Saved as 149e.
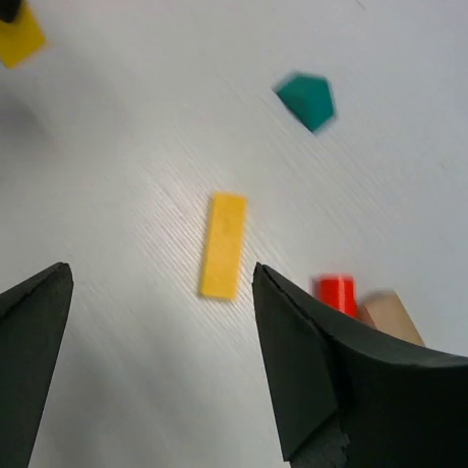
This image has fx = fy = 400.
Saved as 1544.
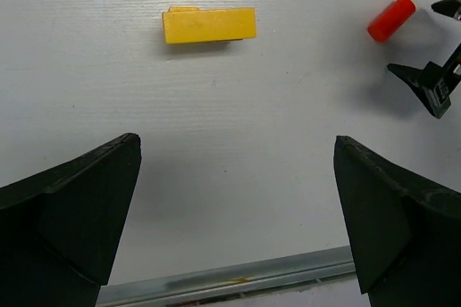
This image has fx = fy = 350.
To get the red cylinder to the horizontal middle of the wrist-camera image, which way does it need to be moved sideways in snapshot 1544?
Left
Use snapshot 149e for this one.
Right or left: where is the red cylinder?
Right
